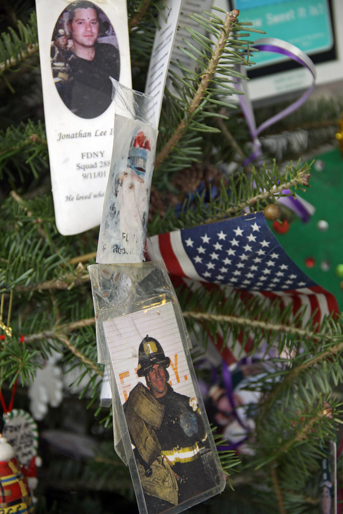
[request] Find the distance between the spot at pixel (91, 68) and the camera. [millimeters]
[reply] 326 millimeters
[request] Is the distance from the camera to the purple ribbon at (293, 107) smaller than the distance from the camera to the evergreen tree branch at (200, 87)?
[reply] No
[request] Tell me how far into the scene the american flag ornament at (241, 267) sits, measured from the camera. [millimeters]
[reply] 340 millimeters
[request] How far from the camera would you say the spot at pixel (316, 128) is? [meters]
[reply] 0.501 meters
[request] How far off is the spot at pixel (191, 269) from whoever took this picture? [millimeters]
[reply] 359 millimeters
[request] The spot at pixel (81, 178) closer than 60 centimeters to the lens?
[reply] Yes
